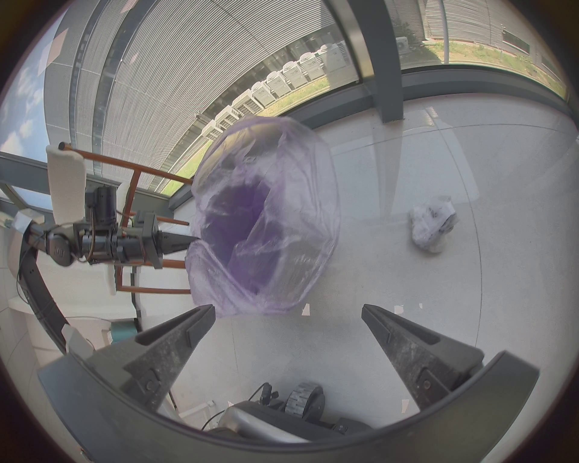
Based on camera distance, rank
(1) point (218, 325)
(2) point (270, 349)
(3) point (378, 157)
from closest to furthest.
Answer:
(3) point (378, 157), (2) point (270, 349), (1) point (218, 325)

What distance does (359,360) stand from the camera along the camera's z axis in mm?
300

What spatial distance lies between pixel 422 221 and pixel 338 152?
286 millimetres

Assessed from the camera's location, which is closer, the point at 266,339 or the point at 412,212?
the point at 412,212

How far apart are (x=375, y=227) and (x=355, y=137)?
0.865 ft

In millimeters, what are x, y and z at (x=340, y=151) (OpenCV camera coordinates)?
(148, -229, 407)

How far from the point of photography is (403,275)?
0.940 ft

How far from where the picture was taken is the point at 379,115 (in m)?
0.34

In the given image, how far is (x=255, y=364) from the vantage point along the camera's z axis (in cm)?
46.6

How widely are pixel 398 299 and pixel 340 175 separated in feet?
1.10

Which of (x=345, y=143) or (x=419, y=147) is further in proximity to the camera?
(x=345, y=143)

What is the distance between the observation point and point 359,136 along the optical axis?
1.241ft

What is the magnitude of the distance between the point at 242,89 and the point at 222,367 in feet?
3.88

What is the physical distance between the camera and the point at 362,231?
352 millimetres

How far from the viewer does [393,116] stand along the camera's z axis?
1.017 ft

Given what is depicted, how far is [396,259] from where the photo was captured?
0.985 ft

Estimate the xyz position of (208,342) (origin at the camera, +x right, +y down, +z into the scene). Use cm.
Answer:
(-40.4, 56.0, 63.9)

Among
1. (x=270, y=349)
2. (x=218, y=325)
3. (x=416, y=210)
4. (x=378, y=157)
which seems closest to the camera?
(x=416, y=210)

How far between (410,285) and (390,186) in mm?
228

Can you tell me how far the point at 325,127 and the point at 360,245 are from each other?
1.259 feet

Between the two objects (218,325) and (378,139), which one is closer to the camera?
(378,139)

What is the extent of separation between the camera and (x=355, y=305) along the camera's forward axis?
13.14 inches

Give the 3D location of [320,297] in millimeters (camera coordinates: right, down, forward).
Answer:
(83, 169, 385)
